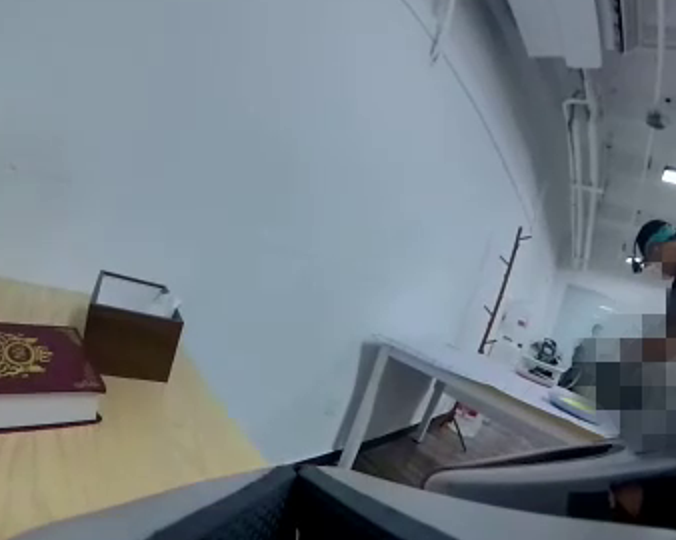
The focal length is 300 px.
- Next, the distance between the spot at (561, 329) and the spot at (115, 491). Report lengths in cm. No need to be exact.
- 669cm.
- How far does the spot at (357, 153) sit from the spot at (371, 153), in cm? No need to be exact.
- 8cm.
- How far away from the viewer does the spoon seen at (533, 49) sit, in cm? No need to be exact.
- I don't see the spoon anywhere in the frame.
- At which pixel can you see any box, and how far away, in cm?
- (133, 329), 32cm
